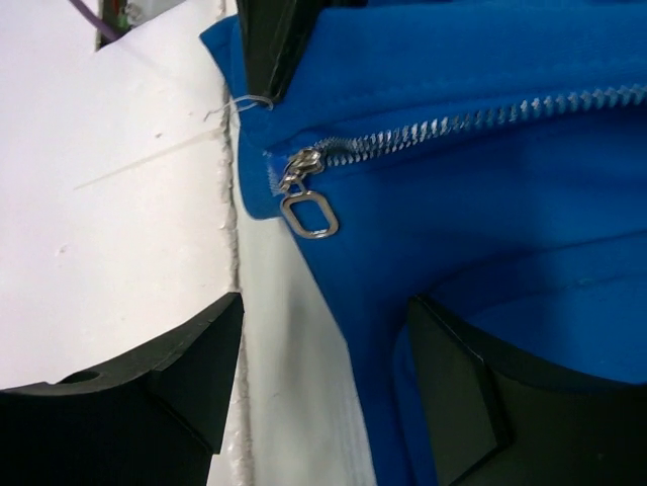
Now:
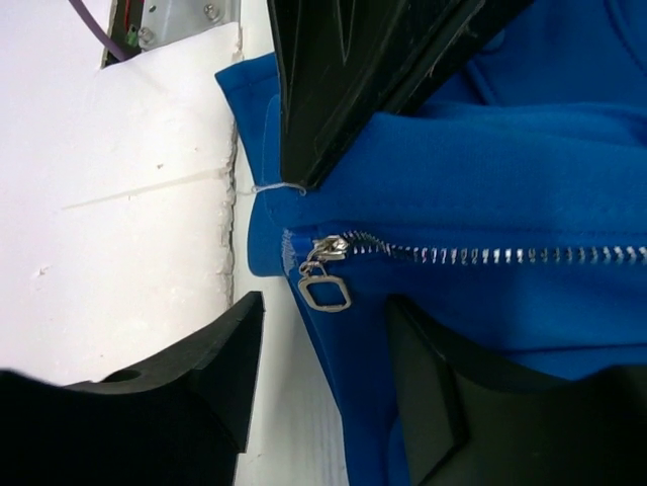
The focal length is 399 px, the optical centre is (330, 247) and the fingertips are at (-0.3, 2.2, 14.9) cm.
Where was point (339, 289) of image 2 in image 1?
[321, 208]
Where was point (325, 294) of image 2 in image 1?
[309, 217]
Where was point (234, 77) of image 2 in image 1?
[218, 35]
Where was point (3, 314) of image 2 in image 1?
[31, 293]
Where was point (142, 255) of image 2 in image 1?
[149, 221]
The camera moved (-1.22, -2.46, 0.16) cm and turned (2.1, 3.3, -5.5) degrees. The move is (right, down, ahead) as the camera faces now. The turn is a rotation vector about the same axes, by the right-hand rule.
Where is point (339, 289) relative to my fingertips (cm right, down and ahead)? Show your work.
In image 1: (321, 208)
Lens distortion: small
Corrected for the turn = (321, 208) rotated by (-2.1, -3.3, 5.5) degrees = (301, 221)
Parallax in y = 221 - 289 = -68 px
Pixels from centre = 221 - 247 = -26 px
Depth = (focal length * move down - pixels from centre * move ahead) / parallax = (399 * (-2.46) - (-26) * 0.16) / (-68) = (-981.54 - (-4.16)) / (-68) = -977.38 / (-68) = 14.4 cm
Right of the camera = (x - centre x) * depth / focal length = (339 - 330) * 14.4 / 399 = 0.3 cm
Down from the camera = (y - centre y) * depth / focal length = (289 - 247) * 14.4 / 399 = 1.5 cm
Offset = (right, down, depth) - fingertips = (0.3, 1.5, 14.4) - (-0.3, 2.2, 14.9) = (0.6, -0.7, -0.5) cm
If I closed now, would that point be between the fingertips? yes
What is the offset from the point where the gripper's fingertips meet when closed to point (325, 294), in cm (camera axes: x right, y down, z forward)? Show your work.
In image 1: (309, 217)
Lens distortion: small
Corrected for the turn = (309, 217) rotated by (-2.1, -3.3, 5.5) degrees = (288, 229)
Parallax in y = 229 - 294 = -65 px
Pixels from centre = 229 - 247 = -18 px
Depth = (focal length * move down - pixels from centre * move ahead) / parallax = (399 * (-2.46) - (-18) * 0.16) / (-65) = (-981.54 - (-2.88)) / (-65) = -978.66 / (-65) = 15.1 cm
Right of the camera = (x - centre x) * depth / focal length = (325 - 330) * 15.1 / 399 = -0.2 cm
Down from the camera = (y - centre y) * depth / focal length = (294 - 247) * 15.1 / 399 = 1.8 cm
Offset = (right, down, depth) - fingertips = (-0.2, 1.8, 15.1) - (-0.3, 2.2, 14.9) = (0.1, -0.4, 0.2) cm
If I closed now, would that point be between the fingertips? yes
